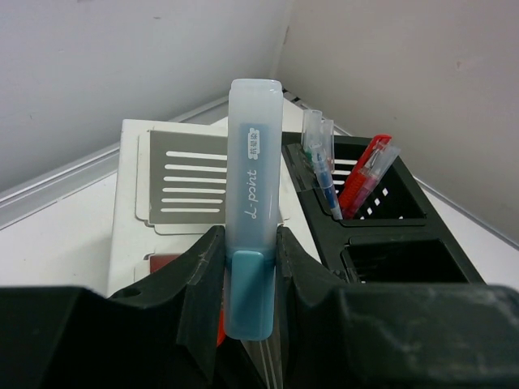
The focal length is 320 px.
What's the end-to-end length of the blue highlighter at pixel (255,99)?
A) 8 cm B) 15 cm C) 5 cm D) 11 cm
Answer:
D
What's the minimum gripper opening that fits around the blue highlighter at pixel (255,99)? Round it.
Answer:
2 cm.
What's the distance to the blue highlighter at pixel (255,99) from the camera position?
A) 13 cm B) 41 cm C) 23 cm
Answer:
A
